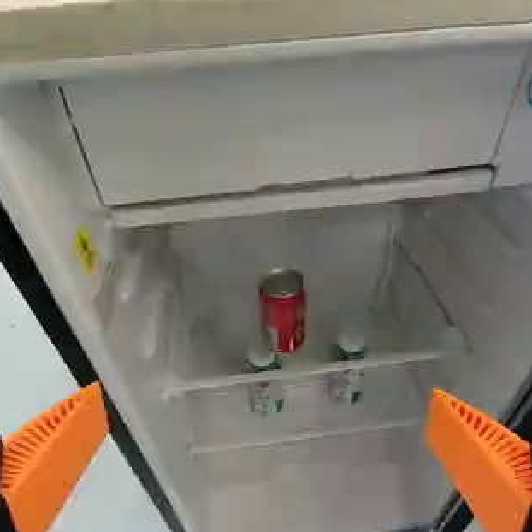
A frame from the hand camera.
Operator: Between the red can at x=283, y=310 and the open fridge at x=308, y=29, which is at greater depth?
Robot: red can
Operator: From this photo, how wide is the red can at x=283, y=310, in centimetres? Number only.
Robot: 5.6
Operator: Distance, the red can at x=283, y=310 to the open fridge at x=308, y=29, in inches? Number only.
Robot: 13.1
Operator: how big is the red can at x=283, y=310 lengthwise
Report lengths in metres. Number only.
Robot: 0.111
